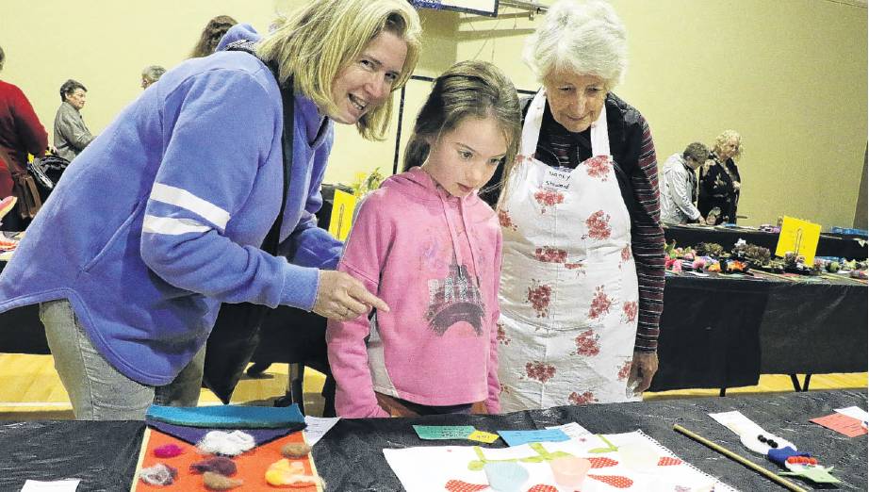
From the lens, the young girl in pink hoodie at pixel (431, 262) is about 178cm away.
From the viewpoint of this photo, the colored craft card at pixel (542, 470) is 151cm away.
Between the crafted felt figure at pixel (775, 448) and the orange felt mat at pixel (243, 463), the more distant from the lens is the crafted felt figure.
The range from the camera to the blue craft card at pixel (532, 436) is 164cm.
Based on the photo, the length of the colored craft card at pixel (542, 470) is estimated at 50cm.
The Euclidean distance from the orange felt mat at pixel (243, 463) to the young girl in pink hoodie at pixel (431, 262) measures 51cm.
